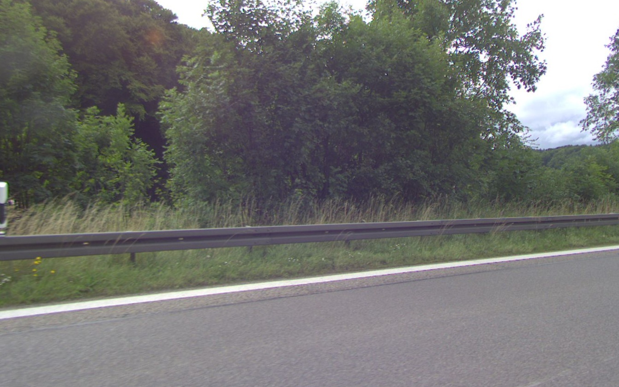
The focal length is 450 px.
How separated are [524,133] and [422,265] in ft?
40.7

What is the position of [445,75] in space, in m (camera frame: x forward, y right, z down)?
(14.11, 4.17, -3.49)

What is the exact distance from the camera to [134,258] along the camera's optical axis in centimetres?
684

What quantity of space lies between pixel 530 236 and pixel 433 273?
4931 mm

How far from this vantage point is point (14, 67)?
11.6 metres

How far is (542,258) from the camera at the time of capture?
9.20 metres

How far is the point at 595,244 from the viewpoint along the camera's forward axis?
37.3 ft

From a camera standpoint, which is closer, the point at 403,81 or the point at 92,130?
the point at 403,81

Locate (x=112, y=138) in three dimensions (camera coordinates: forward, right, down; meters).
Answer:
(15.70, -6.96, -1.85)

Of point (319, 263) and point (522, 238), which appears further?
point (522, 238)

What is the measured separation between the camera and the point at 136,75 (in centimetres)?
5653

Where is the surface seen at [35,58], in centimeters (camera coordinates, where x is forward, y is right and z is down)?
(1206, -752, -356)

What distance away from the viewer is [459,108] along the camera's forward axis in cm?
1258

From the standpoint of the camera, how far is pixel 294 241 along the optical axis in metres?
8.64

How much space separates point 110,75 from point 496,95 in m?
46.3

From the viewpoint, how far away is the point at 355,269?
7.60m

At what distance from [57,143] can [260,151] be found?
6081 millimetres

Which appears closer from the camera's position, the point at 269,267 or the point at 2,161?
the point at 269,267

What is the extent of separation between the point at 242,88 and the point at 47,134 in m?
7.43

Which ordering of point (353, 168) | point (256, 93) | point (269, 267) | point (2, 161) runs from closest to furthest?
1. point (269, 267)
2. point (256, 93)
3. point (353, 168)
4. point (2, 161)

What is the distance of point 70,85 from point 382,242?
10188 mm

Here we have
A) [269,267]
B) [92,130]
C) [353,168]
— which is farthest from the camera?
[92,130]

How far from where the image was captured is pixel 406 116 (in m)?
12.2
